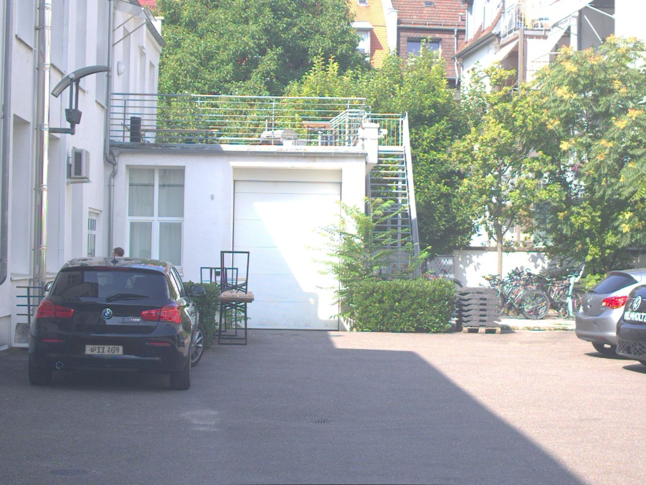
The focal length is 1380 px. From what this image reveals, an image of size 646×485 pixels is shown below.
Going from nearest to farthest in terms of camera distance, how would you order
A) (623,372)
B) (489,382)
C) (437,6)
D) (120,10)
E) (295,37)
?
(489,382) < (623,372) < (120,10) < (295,37) < (437,6)

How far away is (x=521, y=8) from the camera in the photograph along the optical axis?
191 ft

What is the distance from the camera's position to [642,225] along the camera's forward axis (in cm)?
3689

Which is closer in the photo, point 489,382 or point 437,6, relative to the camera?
point 489,382

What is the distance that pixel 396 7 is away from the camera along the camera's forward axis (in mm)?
76317

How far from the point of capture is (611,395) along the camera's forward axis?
15.8m

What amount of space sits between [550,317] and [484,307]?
3.53m

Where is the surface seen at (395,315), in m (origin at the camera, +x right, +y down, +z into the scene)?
(1.51, 1.51, 28.75)

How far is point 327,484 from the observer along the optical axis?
9.12 m

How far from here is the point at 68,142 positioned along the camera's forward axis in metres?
24.7

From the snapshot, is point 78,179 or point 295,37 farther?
point 295,37

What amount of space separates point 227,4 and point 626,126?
105 ft

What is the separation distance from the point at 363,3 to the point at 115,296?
63.4 metres

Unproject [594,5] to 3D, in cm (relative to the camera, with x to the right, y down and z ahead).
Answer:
(969, -840, 4920)

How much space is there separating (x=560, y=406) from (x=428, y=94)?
1123 inches

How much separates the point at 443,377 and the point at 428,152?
80.2 ft

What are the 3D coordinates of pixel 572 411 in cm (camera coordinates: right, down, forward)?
(250, 168, 1386)

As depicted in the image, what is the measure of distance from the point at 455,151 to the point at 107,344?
2819 centimetres

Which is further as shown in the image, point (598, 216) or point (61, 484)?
point (598, 216)

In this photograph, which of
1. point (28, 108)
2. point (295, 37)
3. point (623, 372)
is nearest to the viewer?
point (623, 372)

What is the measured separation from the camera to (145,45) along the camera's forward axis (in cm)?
3640

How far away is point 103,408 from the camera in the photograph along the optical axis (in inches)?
552

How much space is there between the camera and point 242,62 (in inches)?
2361
